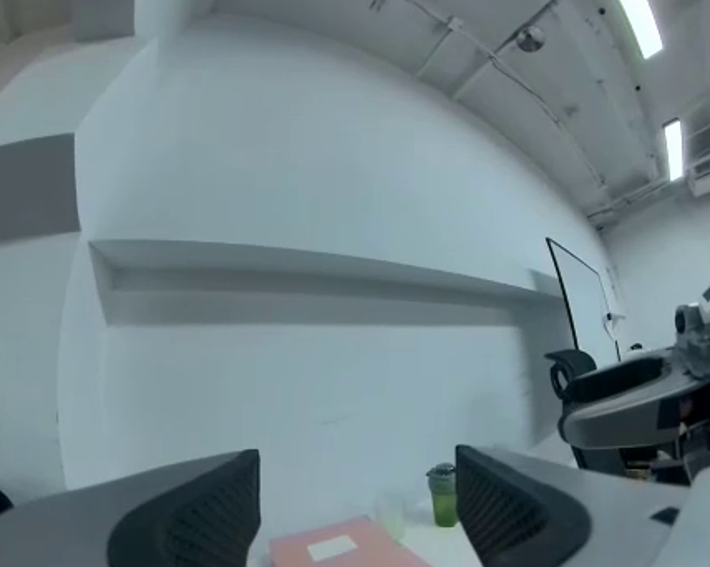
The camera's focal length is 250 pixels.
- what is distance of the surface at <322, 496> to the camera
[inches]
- 20.6 in
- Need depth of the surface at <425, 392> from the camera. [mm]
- 798 mm
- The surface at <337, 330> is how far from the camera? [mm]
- 745 mm
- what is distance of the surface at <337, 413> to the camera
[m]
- 0.642 m
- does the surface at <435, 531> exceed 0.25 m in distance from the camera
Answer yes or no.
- yes
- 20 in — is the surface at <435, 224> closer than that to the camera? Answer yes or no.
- no
